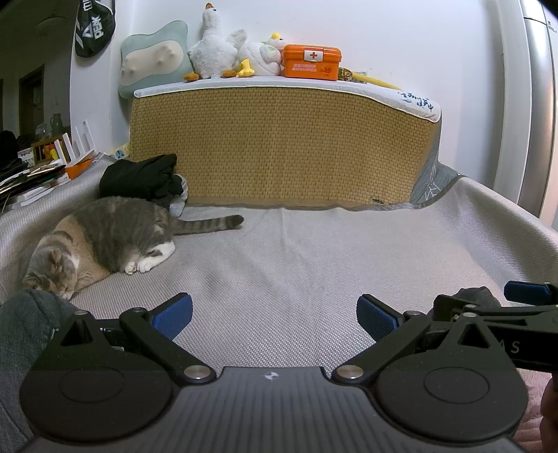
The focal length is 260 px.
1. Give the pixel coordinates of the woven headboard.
(279,146)
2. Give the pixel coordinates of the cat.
(104,240)
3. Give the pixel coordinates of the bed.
(279,265)
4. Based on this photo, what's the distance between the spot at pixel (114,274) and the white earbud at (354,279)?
No white earbud in view, so I can't say.
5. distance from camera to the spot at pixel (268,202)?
Somewhere near 85 cm.
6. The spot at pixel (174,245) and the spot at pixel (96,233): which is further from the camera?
Farther: the spot at pixel (174,245)
